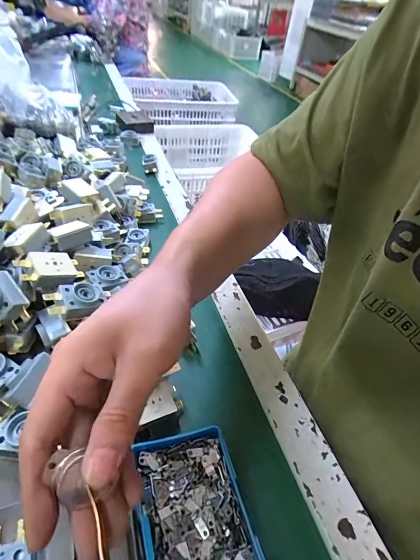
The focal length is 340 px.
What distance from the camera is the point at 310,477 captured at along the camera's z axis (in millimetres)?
272

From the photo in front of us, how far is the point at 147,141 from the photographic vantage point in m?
0.705

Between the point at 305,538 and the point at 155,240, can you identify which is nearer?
the point at 305,538

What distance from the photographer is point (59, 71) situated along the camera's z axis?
3.627ft

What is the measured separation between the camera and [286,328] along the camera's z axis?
2.158 feet

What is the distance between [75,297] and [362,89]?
27.1cm

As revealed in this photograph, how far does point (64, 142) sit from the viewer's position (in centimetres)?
53.4

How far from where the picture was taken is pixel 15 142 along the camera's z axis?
443 millimetres

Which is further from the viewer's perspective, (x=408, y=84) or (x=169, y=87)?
(x=169, y=87)

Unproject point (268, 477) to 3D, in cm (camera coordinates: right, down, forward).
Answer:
(5.2, 17.9, 31.4)

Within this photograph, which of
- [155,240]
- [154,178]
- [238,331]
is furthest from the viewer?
[154,178]

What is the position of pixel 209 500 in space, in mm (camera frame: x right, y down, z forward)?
(-1, 157, 246)

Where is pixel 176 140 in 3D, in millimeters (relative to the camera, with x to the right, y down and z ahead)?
(-122, -508, 1222)

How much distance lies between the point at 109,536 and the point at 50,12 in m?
2.275

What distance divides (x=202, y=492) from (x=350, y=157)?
0.277 metres

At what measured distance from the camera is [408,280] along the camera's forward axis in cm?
23.8

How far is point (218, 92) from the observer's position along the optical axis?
63.37 inches

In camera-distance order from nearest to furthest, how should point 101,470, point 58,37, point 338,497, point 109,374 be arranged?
point 101,470, point 109,374, point 338,497, point 58,37

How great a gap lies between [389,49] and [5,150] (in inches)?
15.94

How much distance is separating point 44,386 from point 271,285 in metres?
0.519

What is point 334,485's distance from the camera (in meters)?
0.270

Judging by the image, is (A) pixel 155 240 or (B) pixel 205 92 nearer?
(A) pixel 155 240

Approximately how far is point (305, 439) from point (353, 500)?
0.051 m
